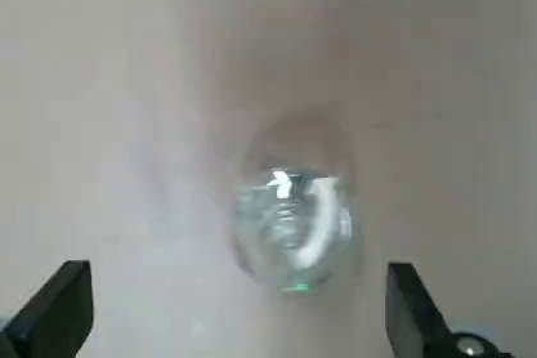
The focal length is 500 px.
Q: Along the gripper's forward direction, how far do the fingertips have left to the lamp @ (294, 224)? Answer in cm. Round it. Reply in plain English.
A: The lamp @ (294, 224) is 18cm ahead.
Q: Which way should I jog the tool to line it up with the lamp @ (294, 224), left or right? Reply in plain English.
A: right
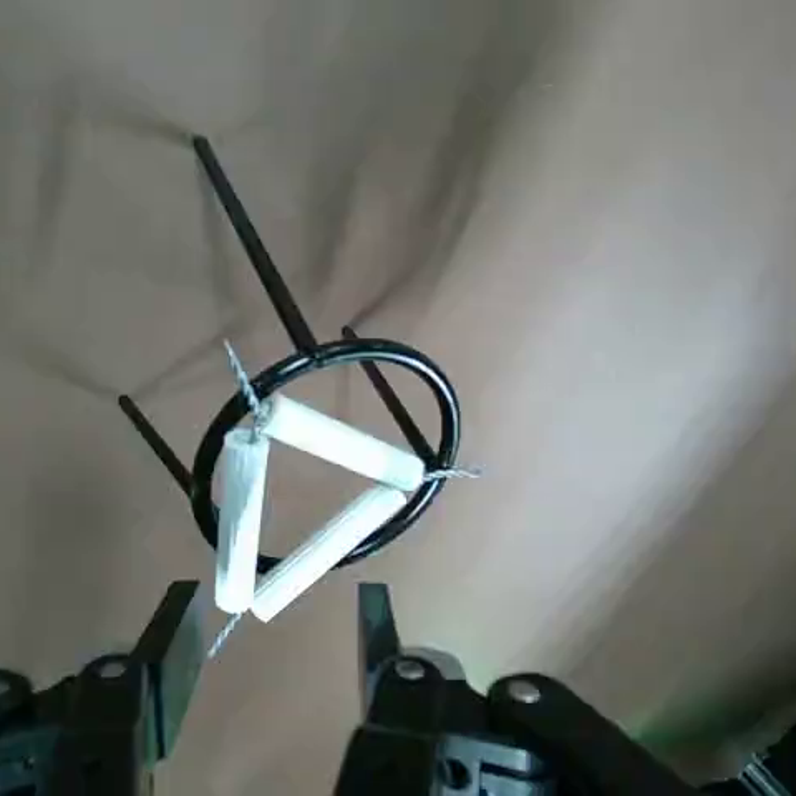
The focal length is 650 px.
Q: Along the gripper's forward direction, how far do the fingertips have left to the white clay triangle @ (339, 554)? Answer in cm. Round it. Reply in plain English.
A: The white clay triangle @ (339, 554) is 3cm ahead.
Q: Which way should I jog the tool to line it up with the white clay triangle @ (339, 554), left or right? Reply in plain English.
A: right
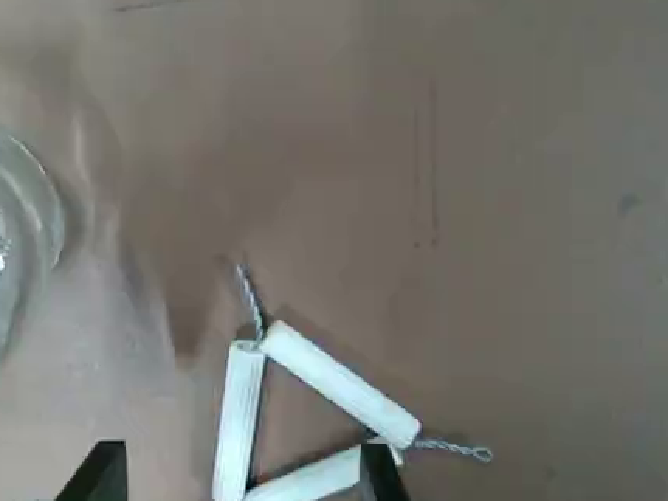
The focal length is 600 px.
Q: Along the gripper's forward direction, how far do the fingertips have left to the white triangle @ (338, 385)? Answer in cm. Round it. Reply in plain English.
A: The white triangle @ (338, 385) is 3cm ahead.
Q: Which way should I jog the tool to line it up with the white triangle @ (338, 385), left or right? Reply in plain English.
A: right
